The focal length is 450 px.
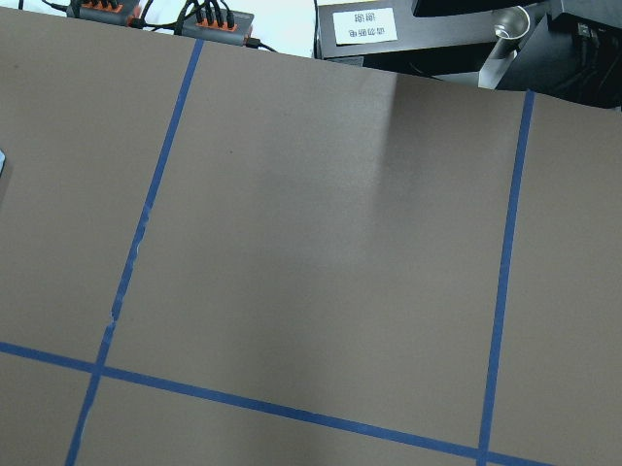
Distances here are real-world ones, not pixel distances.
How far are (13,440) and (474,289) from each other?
0.505 m

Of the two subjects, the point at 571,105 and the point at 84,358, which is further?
the point at 571,105

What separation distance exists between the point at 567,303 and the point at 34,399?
56.8cm

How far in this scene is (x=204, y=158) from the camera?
0.521 m

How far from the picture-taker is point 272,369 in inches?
18.43

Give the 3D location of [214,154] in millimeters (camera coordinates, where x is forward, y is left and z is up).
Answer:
(522, 114, 89)

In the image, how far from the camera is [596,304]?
475mm

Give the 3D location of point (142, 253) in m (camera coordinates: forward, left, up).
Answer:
(0.498, 0.188, -0.025)

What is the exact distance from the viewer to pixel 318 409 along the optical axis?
459 millimetres

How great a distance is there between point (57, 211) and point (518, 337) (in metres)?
0.525

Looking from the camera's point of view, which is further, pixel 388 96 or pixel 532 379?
pixel 388 96

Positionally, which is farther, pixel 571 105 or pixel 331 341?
pixel 571 105

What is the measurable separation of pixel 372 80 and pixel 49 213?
15.98 inches

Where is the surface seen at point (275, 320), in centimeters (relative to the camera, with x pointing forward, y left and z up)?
(47.9, 3.9, -9.5)

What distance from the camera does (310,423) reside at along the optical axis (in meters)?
0.456

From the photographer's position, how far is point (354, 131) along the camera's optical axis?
0.524m

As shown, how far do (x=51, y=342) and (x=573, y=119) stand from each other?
2.079 ft

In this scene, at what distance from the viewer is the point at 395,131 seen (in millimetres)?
523

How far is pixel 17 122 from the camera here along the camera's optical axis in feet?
1.762

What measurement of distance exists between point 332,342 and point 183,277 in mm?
177

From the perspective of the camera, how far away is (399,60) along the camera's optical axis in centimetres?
60.2
